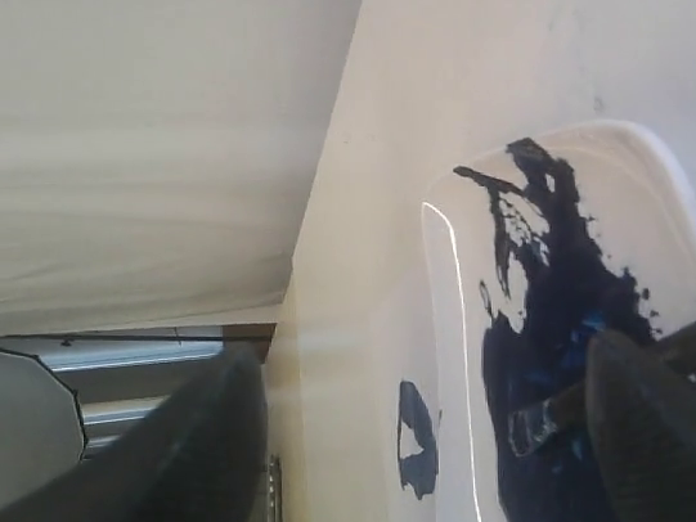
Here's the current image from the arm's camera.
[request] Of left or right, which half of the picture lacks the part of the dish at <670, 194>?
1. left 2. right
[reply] 1.
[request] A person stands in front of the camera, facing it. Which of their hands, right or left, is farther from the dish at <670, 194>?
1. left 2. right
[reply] 2.
